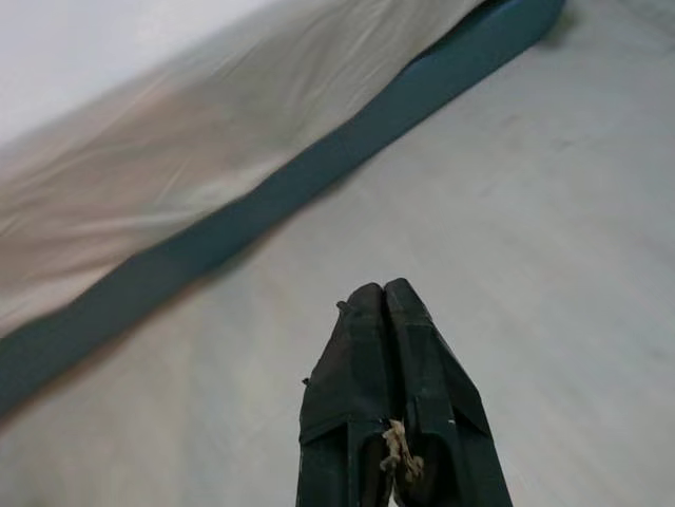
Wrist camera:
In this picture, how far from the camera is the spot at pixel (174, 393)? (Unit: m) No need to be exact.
0.83
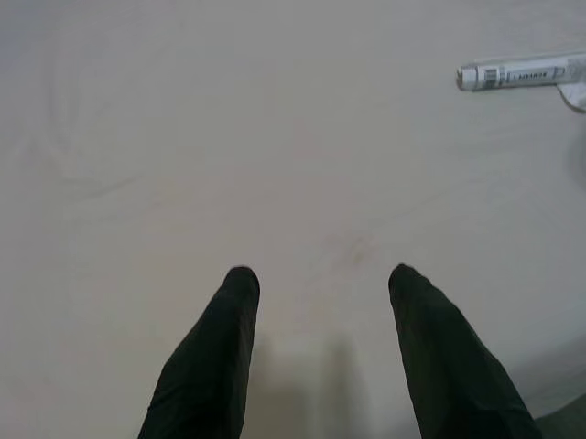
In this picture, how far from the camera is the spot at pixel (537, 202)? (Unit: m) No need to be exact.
0.27
